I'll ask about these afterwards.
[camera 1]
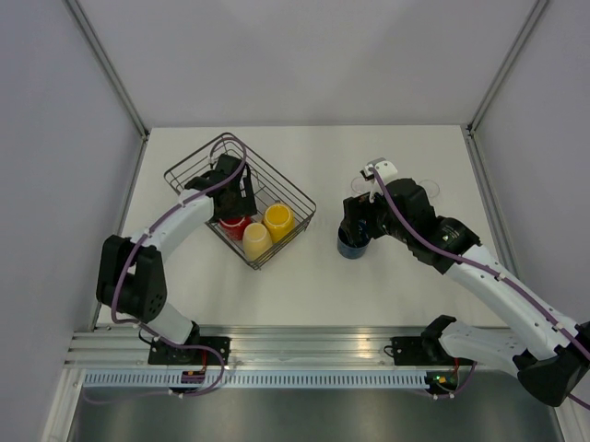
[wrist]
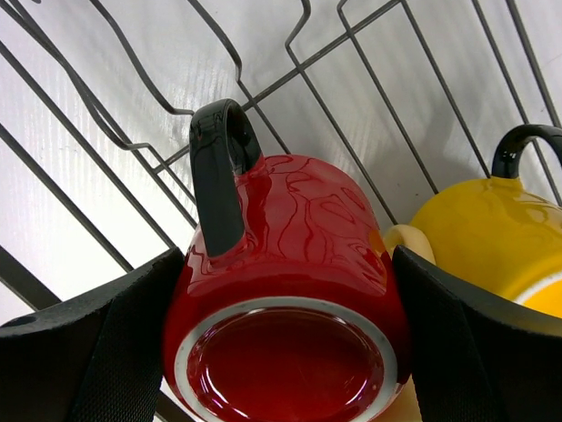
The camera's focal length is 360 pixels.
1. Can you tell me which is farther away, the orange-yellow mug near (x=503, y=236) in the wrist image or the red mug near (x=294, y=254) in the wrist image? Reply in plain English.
The orange-yellow mug is deeper.
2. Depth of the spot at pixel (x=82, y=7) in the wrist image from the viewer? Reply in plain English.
Its depth is about 193 millimeters.
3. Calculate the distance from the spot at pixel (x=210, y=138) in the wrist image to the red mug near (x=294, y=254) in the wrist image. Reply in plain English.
About 46 millimeters, straight-line.
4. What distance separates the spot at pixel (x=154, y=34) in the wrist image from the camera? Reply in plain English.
Somewhere near 198 millimeters.
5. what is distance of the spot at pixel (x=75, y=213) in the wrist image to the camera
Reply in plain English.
The spot at pixel (x=75, y=213) in the wrist image sits about 234 millimeters away.
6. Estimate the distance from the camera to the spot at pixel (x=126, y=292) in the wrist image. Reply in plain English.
Close to 98 millimeters.
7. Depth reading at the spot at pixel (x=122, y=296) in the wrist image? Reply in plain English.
Around 95 millimeters.
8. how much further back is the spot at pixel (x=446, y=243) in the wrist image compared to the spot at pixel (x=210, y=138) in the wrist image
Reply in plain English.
Something like 58 millimeters.
